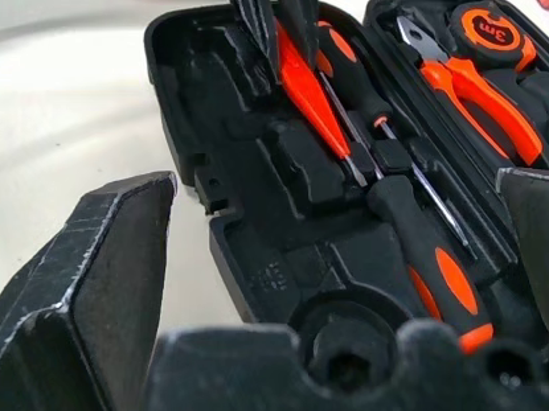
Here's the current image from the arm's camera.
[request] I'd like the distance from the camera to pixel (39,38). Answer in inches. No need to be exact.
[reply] 12 inches
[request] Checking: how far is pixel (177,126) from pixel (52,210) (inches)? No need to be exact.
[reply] 3 inches
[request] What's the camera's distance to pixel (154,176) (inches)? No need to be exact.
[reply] 4 inches
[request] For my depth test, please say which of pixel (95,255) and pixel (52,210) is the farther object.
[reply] pixel (52,210)
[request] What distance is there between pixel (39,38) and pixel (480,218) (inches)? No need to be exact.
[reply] 10 inches
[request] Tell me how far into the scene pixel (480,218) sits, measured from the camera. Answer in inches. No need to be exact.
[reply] 10 inches
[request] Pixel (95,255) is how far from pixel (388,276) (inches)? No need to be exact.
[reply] 7 inches
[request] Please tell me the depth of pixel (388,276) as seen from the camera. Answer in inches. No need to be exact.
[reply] 9 inches
